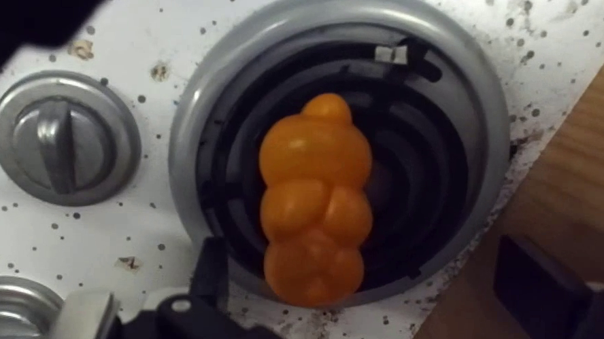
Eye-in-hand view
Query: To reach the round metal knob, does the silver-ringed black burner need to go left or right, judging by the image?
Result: Left.
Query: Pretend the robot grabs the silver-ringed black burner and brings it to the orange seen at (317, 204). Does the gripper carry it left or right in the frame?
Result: Left.
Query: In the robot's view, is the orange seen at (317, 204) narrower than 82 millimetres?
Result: Yep.
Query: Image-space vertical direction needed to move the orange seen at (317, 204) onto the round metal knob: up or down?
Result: Up.
